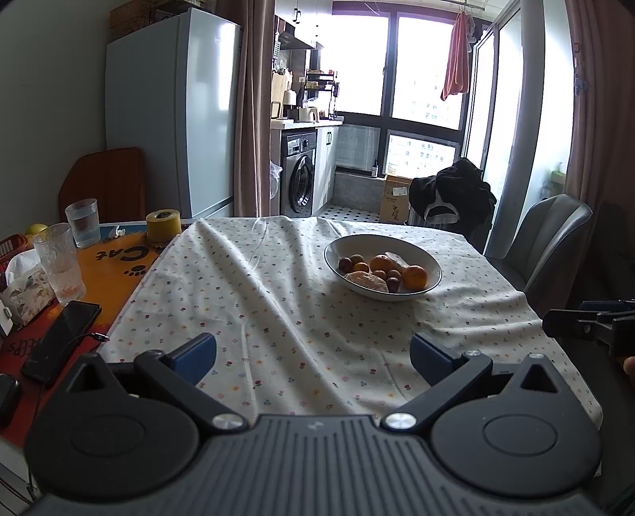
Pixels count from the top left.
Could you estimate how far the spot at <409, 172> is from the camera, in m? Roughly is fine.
2.88 m
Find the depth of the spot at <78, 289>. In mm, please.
384 mm
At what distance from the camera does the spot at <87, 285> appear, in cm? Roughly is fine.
42 cm
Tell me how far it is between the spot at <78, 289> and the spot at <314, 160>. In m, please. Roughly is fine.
2.13 m
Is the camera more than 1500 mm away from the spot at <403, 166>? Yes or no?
yes
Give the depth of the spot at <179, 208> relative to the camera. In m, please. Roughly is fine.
1.09 m
